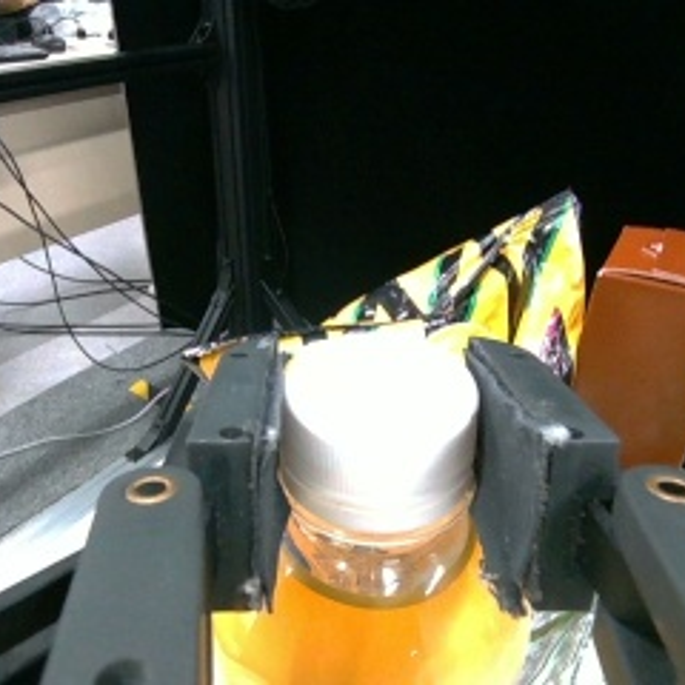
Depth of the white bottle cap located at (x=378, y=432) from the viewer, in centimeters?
7.7
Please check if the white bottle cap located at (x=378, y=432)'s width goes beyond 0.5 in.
Yes
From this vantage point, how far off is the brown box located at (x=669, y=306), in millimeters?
221
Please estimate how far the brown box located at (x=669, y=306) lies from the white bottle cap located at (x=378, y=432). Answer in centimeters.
18.8
